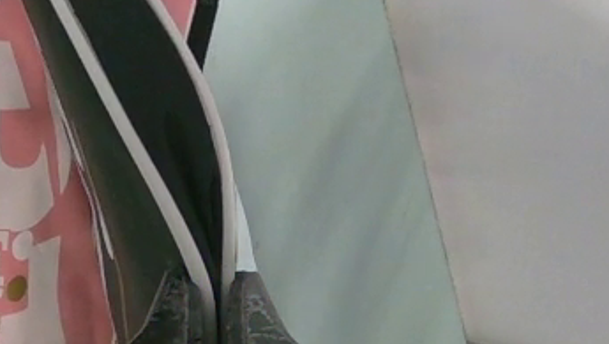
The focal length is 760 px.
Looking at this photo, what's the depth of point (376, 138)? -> Roughly 689 millimetres from the viewpoint.
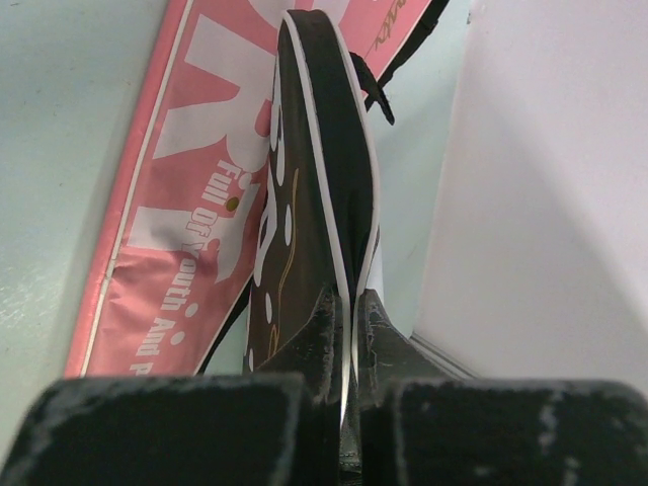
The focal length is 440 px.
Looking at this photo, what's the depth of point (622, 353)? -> Roughly 698 millimetres from the viewpoint.
